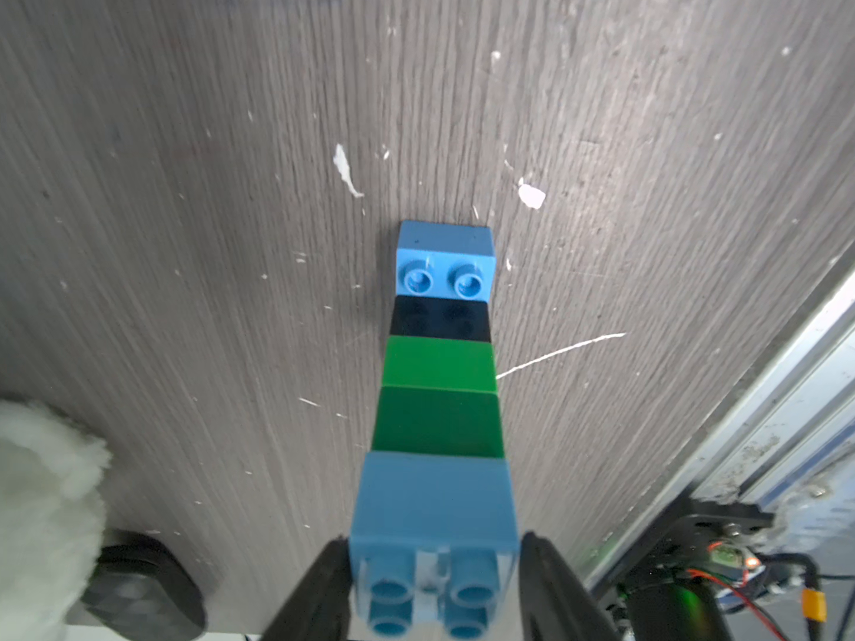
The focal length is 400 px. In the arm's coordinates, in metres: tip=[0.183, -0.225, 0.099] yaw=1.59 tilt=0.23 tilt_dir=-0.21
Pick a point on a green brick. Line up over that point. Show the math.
Green brick: at (443, 364)
Spot straight below the gripper: (431, 563)
Gap right in the picture: about 0.001 m
Gap up in the picture: about 0.024 m
Picture right, in the arm's axes = (cos(yaw), sin(yaw)) = (cos(1.59), sin(1.59)) = (-0.019, 1.000)
Picture up, in the arm's axes = (-sin(yaw), cos(yaw)) = (-1.000, -0.019)
Move = gap right * picture right + gap up * picture up = 0.001 * (-0.019, 1.000) + 0.024 * (-1.000, -0.019) = (-0.024, 0.001) m
Goal = tip + move = (0.183, -0.225) + (-0.024, 0.001) = (0.159, -0.224) m
Length of the move = sqrt((-0.024)^2 + 0.001^2) = 0.024 m
Lined up before moving (within 0.02 m)? 0.024 >= 0.02, so no
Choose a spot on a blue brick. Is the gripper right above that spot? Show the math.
Blue brick: at (447, 256)
Spot straight below the gripper: (431, 563)
Gap right in the picture: about 0.002 m
Gap up in the picture: about 0.040 m
Picture right, in the arm's axes = (cos(yaw), sin(yaw)) = (cos(1.59), sin(1.59)) = (-0.019, 1.000)
Picture up, in the arm's axes = (-sin(yaw), cos(yaw)) = (-1.000, -0.019)
Move = gap right * picture right + gap up * picture up = 0.002 * (-0.019, 1.000) + 0.040 * (-1.000, -0.019) = (-0.040, 0.001) m
Goal = tip + move = (0.183, -0.225) + (-0.040, 0.001) = (0.143, -0.224) m
Length of the move = sqrt((-0.040)^2 + 0.001^2) = 0.040 m
Lined up (within 0.02 m)? 0.040 >= 0.02, so no
